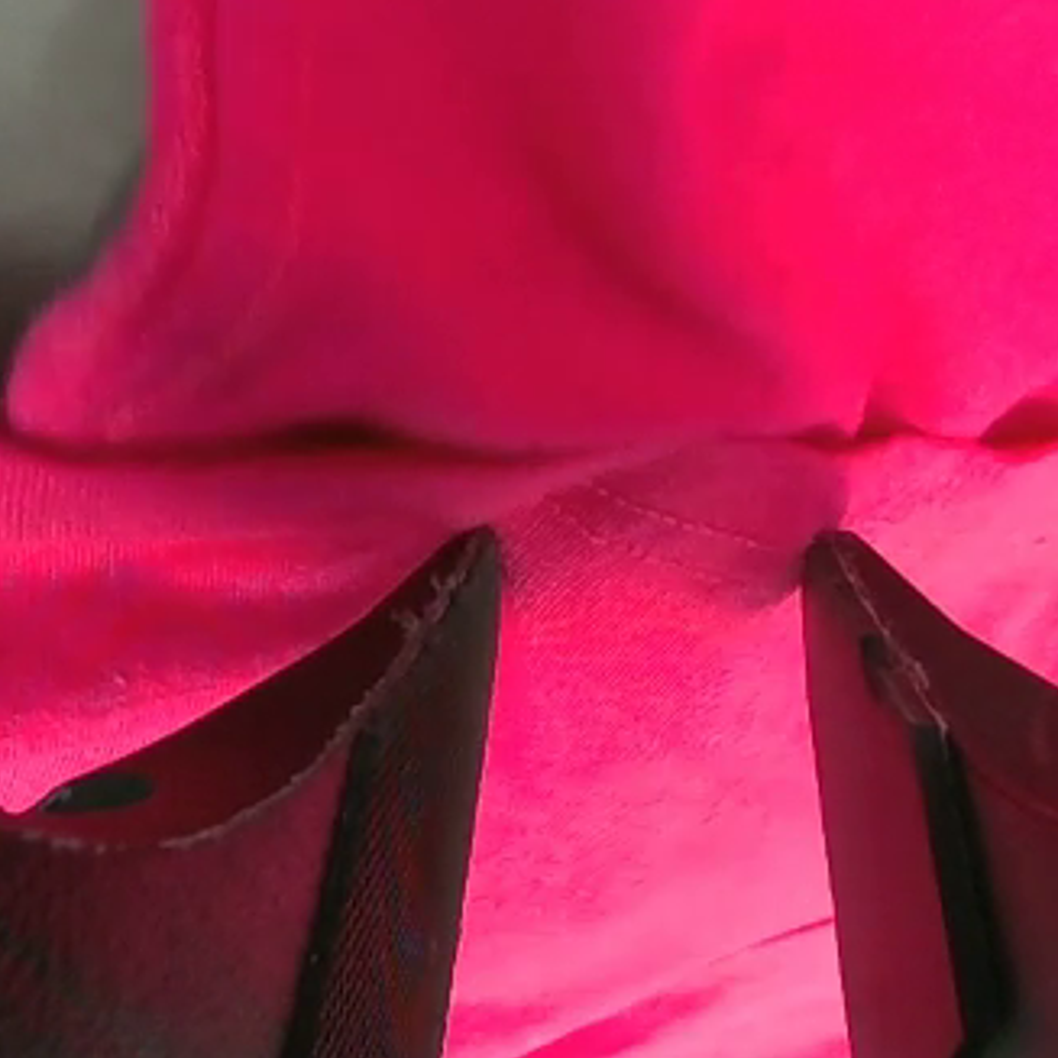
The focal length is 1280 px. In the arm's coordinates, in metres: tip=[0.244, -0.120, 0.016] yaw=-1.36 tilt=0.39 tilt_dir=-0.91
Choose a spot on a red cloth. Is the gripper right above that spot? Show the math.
Red cloth: at (1053, 101)
Where the gripper would land: (641, 514)
Gap right in the image ≈ 0.046 m
Gap up in the image ≈ 0.047 m
Image right, in the arm's axes = (cos(yaw), sin(yaw)) = (cos(-1.36), sin(-1.36)) = (0.209, -0.978)
Image up, in the arm's axes = (-sin(yaw), cos(yaw)) = (0.978, 0.209)
Move = gap right · image right + gap up · image up = 0.046 · (0.209, -0.978) + 0.047 · (0.978, 0.209) = (0.056, -0.035) m
Target = tip + move = (0.244, -0.120) + (0.056, -0.035) = (0.300, -0.155) m
Distance to move = √(0.056² + (-0.035)²) = 0.066 m
Lined up (within 0.02 m)? 0.066 ≥ 0.02, so no
